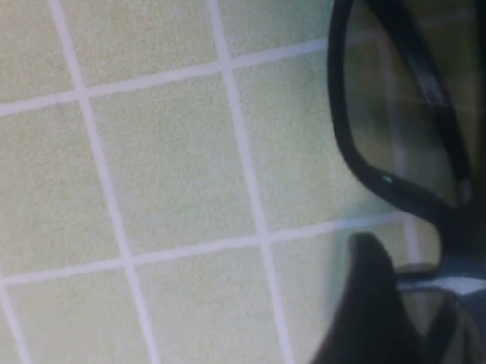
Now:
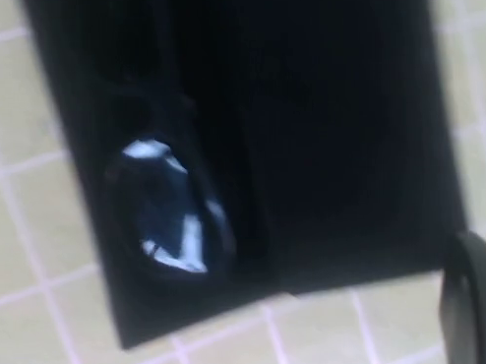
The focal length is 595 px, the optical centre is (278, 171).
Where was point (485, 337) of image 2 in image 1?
on the gripper
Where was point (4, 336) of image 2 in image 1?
out of view
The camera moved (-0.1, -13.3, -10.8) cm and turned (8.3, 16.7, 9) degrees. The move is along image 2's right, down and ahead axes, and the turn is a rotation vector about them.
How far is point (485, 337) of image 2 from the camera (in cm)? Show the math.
Match in image 1: it moves with the camera, so can't triangulate
Depth ≈ 7.3 cm
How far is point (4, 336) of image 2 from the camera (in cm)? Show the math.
Match in image 1: out of view, so can't triangulate
Depth ≈ 23.8 cm
